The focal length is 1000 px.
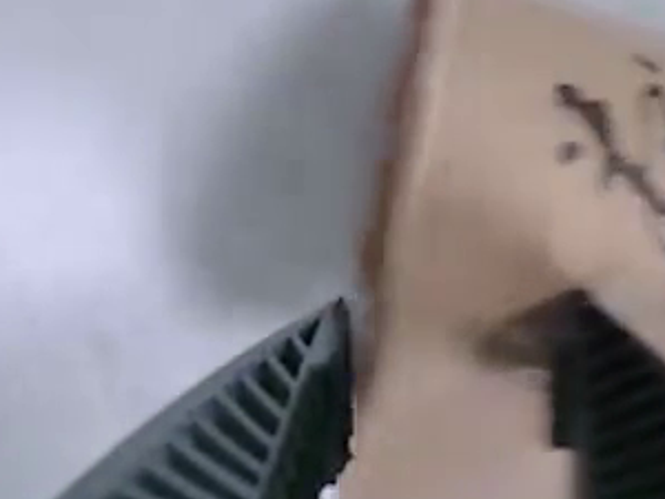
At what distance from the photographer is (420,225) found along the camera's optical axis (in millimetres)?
128

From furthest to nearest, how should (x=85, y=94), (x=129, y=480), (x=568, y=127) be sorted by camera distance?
(x=85, y=94)
(x=568, y=127)
(x=129, y=480)

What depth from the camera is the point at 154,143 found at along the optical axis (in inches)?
6.63

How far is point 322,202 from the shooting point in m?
0.171

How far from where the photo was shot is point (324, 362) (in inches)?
4.81

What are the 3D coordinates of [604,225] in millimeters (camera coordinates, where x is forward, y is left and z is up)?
(129, -35, 3)

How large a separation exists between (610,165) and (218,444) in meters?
0.062

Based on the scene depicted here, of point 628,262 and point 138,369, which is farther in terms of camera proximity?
point 138,369

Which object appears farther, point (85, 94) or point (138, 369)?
point (138, 369)

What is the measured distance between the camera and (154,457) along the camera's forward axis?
104 mm

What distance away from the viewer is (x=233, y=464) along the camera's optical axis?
0.342ft

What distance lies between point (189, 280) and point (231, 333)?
0.042ft

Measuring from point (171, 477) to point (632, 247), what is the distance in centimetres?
6.6

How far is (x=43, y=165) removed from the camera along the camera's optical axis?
0.172 meters

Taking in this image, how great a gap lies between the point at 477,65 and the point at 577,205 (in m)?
0.022

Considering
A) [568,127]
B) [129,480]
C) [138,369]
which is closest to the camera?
[129,480]

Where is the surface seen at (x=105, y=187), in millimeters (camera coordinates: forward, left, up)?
(173, 38, 11)

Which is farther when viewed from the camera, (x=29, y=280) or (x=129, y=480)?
(x=29, y=280)

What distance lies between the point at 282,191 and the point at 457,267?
0.165 ft

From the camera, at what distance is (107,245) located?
0.178 m

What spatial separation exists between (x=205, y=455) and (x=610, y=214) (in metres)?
0.060

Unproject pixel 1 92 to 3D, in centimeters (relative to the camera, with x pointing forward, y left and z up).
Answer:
(16.6, 5.4, 2.6)

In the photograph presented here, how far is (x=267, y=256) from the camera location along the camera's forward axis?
0.581 ft
